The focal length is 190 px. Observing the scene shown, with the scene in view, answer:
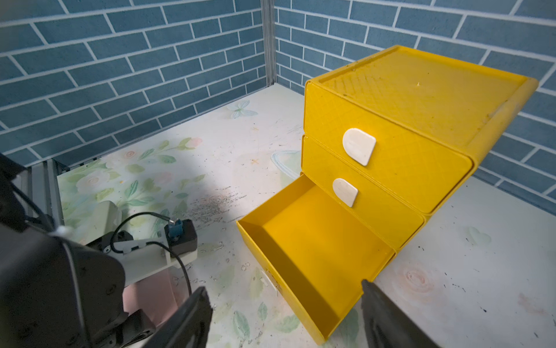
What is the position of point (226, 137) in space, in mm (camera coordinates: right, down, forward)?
(-156, -116, 563)

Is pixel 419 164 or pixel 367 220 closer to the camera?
pixel 419 164

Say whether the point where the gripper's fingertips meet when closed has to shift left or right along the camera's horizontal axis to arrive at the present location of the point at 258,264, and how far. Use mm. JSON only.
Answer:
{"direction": "left", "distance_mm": 38}

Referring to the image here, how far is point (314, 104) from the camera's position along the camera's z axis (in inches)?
9.83

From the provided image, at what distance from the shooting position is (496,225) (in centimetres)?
36.5

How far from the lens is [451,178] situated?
16.4 cm

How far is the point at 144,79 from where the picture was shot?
553 millimetres

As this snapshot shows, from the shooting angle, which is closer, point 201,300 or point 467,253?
point 201,300

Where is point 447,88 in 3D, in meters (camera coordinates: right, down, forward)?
(0.196, -0.101, 0.229)

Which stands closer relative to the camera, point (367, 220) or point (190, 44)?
point (367, 220)

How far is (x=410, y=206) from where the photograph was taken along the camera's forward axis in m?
0.207

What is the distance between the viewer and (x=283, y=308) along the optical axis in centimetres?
28.4

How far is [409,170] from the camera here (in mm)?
190

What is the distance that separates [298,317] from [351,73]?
1.045 ft

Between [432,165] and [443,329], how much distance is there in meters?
0.238

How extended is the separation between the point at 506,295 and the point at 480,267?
4.1 cm

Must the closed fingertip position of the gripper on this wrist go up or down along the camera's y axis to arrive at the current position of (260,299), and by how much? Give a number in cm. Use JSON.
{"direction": "down", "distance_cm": 11.5}

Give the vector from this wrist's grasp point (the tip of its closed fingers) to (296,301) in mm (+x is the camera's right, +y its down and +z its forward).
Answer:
(18, 85, 139)

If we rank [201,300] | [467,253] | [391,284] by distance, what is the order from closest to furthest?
[201,300], [391,284], [467,253]

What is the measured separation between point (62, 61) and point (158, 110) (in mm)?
210

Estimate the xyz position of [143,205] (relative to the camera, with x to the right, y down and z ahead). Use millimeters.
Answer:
(-290, 49, 409)

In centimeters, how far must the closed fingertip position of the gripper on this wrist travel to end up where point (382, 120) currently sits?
17.1

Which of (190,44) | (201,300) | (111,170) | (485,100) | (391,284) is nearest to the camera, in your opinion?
(201,300)

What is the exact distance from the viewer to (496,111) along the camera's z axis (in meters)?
0.193

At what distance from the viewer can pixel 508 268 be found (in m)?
0.315

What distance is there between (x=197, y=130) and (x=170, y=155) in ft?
0.383

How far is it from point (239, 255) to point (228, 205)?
108 millimetres
